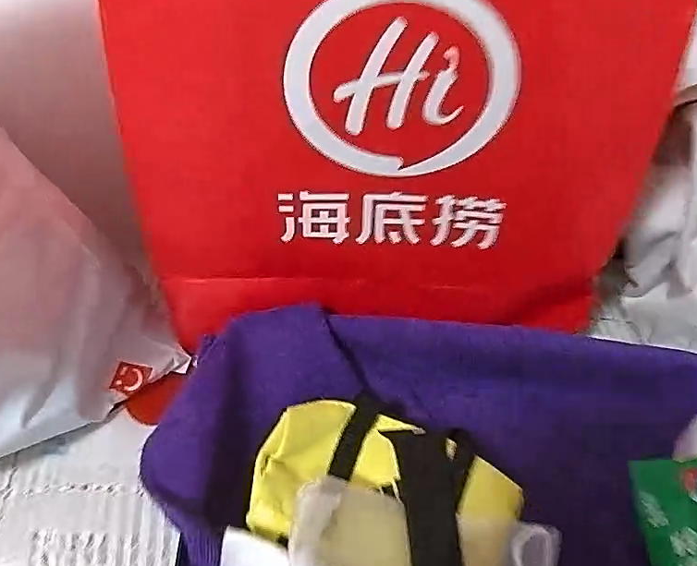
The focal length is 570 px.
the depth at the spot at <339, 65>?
approximately 20.0 cm
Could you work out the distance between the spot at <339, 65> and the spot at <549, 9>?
approximately 7.7 cm
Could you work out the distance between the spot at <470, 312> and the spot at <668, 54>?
approximately 15.8 cm
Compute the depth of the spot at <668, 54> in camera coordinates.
approximately 18.9 cm
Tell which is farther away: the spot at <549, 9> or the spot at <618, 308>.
the spot at <618, 308>
